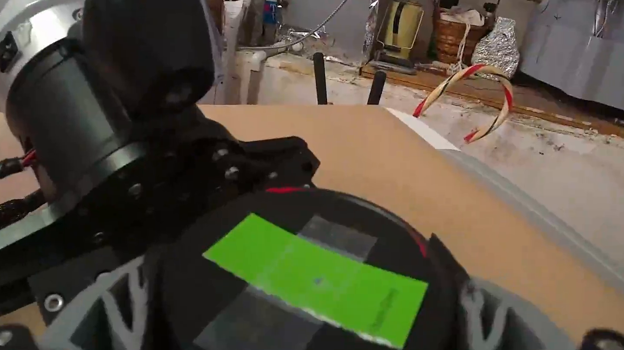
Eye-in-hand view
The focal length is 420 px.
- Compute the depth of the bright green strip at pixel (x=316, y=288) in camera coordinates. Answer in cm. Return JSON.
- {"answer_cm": 9.4}
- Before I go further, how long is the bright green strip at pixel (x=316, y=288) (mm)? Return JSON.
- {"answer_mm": 50}
